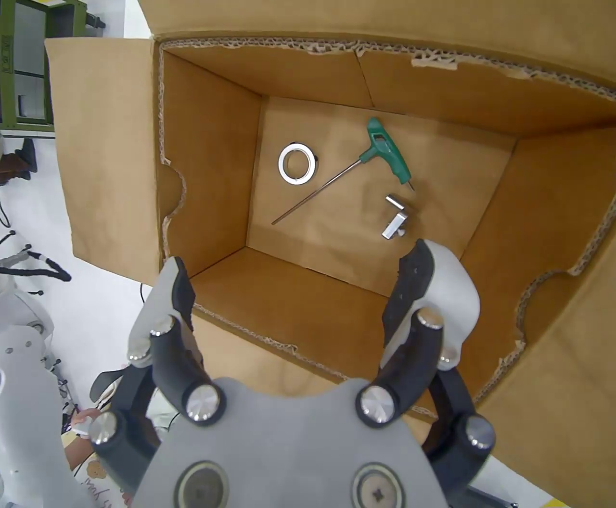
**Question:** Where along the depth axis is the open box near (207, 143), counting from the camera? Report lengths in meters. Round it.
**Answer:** 0.23 m

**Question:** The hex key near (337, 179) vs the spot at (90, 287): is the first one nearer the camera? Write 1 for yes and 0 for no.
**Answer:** 1

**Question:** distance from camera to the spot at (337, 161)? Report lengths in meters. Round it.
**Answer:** 0.28 m

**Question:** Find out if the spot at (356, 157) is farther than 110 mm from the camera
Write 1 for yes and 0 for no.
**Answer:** 1

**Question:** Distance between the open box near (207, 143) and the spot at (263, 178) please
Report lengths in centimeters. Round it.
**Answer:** 10 cm

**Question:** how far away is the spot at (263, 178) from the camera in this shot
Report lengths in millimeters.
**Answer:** 325 mm

